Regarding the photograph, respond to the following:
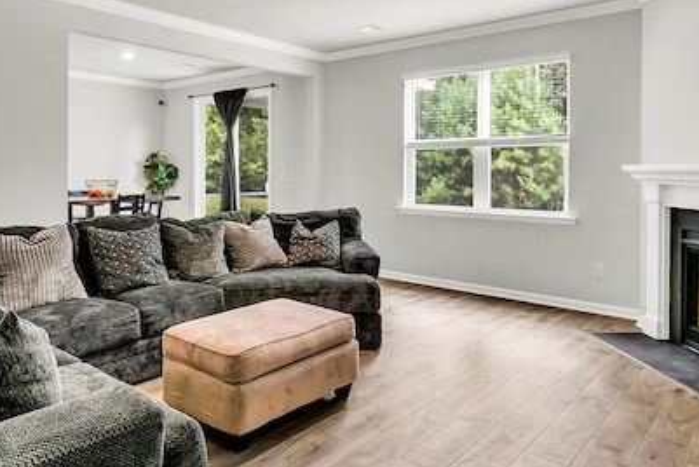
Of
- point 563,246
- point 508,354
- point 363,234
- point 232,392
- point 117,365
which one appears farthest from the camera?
point 363,234

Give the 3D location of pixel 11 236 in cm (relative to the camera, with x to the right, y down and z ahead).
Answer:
(-195, 1, 317)

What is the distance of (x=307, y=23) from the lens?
5.08 metres

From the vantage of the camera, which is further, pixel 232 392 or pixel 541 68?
pixel 541 68

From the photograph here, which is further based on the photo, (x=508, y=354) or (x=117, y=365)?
(x=508, y=354)

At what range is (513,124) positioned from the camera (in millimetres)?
5245

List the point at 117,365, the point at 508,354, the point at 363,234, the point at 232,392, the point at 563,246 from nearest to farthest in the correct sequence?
the point at 232,392 < the point at 117,365 < the point at 508,354 < the point at 563,246 < the point at 363,234

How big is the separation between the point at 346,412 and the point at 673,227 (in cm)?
275

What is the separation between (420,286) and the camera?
5909 millimetres

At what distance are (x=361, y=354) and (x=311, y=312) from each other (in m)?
0.88

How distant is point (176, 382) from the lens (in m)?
2.69

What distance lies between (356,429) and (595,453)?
3.43ft

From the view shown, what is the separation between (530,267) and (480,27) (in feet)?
7.44

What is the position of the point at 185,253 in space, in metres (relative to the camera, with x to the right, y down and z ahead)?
(-1.17, 0.14, 3.97)

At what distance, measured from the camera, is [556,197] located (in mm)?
5071

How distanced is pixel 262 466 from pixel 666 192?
3315mm

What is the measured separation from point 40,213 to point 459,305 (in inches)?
138

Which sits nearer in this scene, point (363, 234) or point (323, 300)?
point (323, 300)

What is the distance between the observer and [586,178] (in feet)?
15.9

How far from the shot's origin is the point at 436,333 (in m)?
4.28

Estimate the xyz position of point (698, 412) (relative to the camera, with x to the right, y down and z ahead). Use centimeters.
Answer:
(176, 90, 300)

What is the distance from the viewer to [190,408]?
2621 mm

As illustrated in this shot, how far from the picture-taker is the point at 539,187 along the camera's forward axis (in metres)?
5.15
